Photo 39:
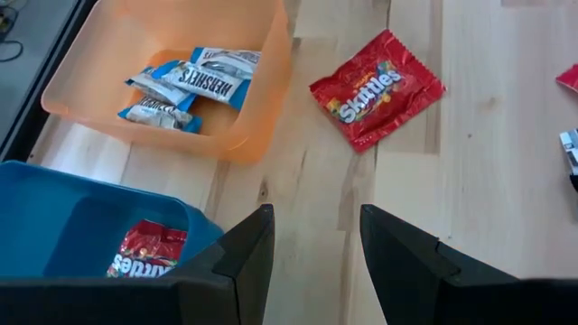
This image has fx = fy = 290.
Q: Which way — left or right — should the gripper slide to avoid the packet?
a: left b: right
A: b: right
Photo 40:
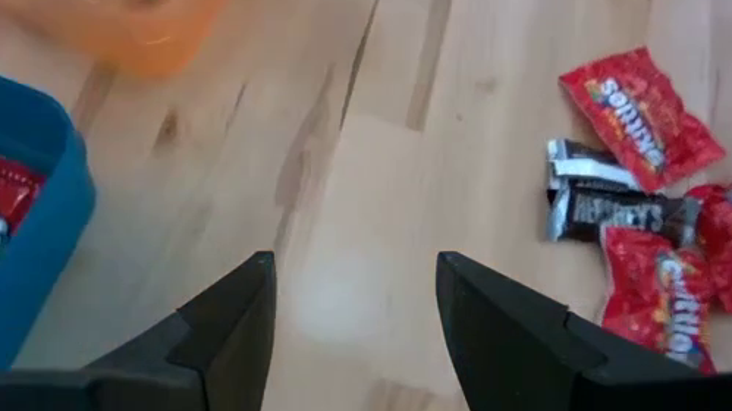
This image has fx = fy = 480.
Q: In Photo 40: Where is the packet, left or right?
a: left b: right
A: b: right
